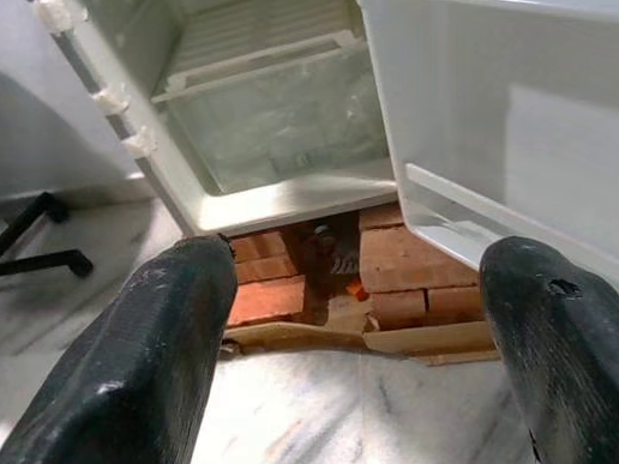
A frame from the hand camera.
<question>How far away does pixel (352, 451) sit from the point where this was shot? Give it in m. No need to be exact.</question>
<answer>Around 0.77 m.</answer>
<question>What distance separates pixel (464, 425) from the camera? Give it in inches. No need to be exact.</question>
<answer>Roughly 29 in from the viewpoint.</answer>
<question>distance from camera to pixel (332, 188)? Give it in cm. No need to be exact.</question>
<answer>Approximately 84 cm.</answer>
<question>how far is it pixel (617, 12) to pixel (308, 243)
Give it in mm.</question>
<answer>Estimated: 743 mm.</answer>
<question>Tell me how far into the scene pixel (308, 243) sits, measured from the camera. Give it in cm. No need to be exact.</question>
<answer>That's 100 cm.</answer>
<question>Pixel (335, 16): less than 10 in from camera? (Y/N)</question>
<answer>N</answer>
